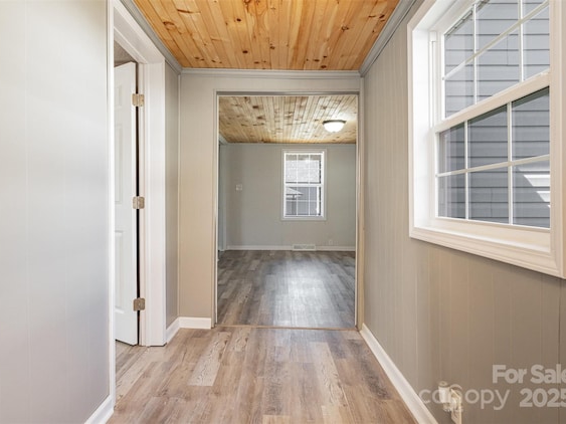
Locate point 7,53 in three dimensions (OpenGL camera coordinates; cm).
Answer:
(-89, 51, -110)

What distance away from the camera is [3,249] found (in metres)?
1.08

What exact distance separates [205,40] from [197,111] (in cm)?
72

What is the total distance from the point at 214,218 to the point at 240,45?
56.2 inches

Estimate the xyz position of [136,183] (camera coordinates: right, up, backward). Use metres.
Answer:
(-1.11, 0.22, -2.59)

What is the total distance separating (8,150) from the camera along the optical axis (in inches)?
43.2

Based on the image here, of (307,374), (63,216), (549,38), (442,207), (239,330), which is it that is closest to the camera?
(549,38)

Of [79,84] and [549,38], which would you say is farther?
[79,84]

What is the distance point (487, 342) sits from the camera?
4.08 feet

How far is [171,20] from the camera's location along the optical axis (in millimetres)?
2176

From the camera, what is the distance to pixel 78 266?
1.51 m

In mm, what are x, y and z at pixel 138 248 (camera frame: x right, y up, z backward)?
(-1109, -281, -2617)

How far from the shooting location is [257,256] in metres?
7.04

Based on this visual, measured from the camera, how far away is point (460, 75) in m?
1.64

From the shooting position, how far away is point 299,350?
8.57 feet

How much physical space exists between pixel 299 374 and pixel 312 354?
325 millimetres

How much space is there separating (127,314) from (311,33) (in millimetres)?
2474

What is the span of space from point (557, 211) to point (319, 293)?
3.51m

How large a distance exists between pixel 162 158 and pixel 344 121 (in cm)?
334

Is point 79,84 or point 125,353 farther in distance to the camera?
point 125,353

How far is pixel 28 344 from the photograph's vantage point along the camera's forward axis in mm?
1196

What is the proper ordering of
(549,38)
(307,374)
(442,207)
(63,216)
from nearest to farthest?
(549,38) → (63,216) → (442,207) → (307,374)
